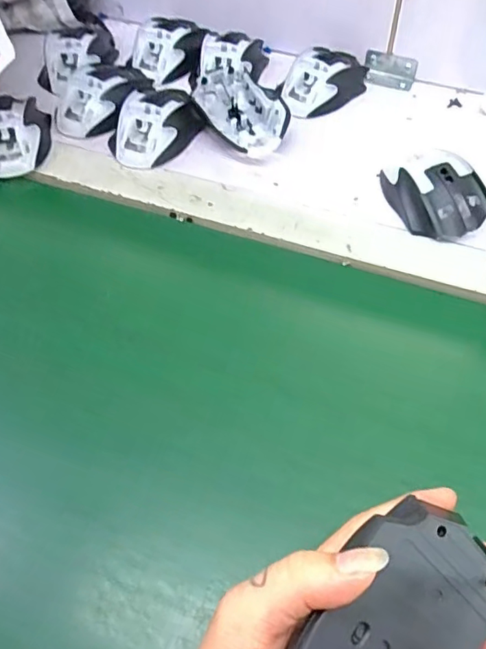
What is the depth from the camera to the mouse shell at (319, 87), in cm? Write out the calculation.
Opposite edges: (281, 86), (366, 86)
Real size across the view ≈ 9.2 cm
Size in pixels = 366 − 281 = 85 px
Focal length ≈ 530 px
Depth = focal length × real size / size in pixels = 530 × 9.2 / 85 = 57.4 cm
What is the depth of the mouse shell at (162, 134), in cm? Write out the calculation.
Opposite edges: (116, 127), (204, 127)
Real size across the view ≈ 8.7 cm
Size in pixels = 204 − 116 = 88 px
Depth = focal length × real size / size in pixels = 530 × 8.7 / 88 = 52.4 cm
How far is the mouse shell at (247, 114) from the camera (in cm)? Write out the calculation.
Opposite edges: (202, 76), (281, 141)
Real size across the view ≈ 10.4 cm
Size in pixels = √((281 − 202)² + (141 − 76)²) = 102 px
Depth = focal length × real size / size in pixels = 530 × 10.4 / 102 = 54.0 cm
